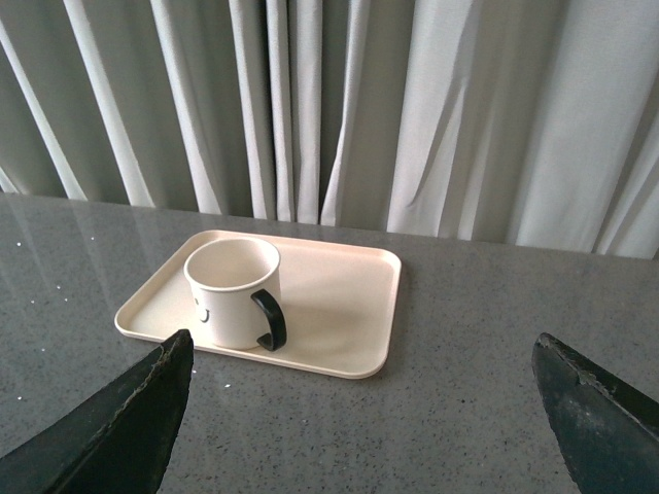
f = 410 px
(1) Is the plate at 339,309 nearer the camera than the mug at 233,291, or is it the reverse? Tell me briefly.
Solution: the mug
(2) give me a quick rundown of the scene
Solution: A mug sits on the left part of a shallow rectangular tray, on a dark speckled tabletop. Pale curtains hang behind the table. Two dark gripper fingers come in from the lower left and lower right, and they aren't holding anything.
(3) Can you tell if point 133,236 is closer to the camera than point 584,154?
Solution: No
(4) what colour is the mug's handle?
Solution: black
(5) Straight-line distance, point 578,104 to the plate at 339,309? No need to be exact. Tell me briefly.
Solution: Around 15 inches, point to point.
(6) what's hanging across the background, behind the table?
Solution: a pleated curtain
